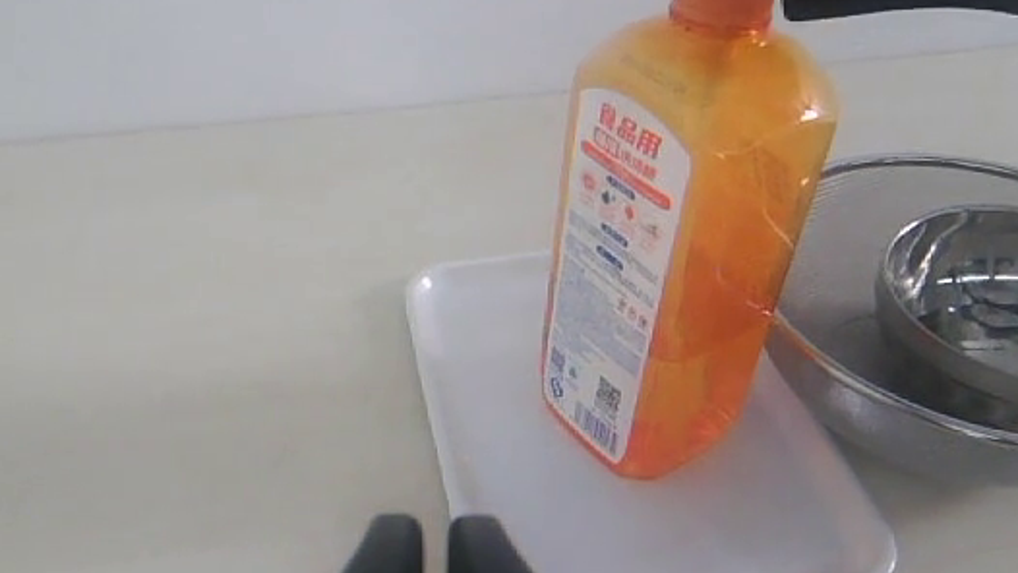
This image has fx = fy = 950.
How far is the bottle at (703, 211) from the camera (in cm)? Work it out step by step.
Physical span: about 9.3 cm
Edge pixels: (564, 166), (796, 242)
Span in the image = sqrt((796 - 564)^2 + (242 - 166)^2) = 244 px
Distance = focal length * physical span / span in the image = 950 * 9.3 / 244 = 36.2 cm
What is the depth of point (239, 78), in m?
0.691
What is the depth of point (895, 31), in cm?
75.8
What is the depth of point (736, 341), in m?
0.399
